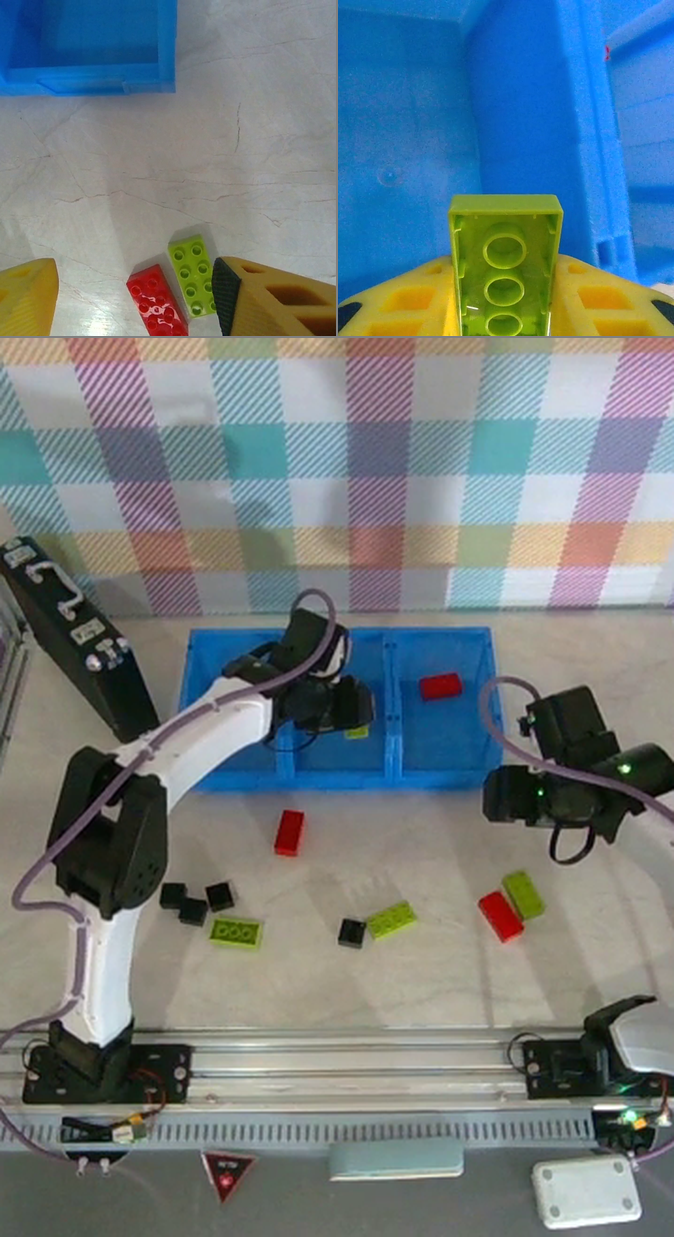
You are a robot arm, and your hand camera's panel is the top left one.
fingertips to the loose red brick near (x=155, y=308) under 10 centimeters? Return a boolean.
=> False
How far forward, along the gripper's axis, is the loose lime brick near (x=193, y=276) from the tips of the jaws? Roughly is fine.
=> Close to 10 centimeters.
